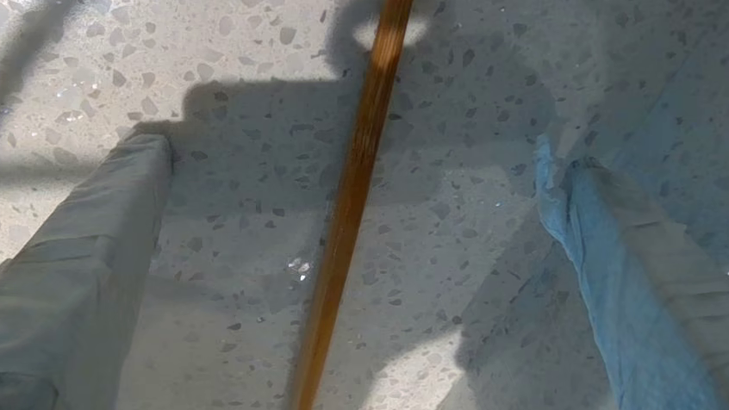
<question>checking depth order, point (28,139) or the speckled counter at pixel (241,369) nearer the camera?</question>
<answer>point (28,139)</answer>
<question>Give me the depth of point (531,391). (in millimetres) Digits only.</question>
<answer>155</answer>
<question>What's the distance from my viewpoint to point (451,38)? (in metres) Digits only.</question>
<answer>0.124</answer>
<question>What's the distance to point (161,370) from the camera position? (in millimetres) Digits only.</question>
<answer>156</answer>
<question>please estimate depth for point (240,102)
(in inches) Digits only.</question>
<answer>4.8</answer>
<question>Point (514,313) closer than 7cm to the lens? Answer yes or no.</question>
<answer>No.</answer>
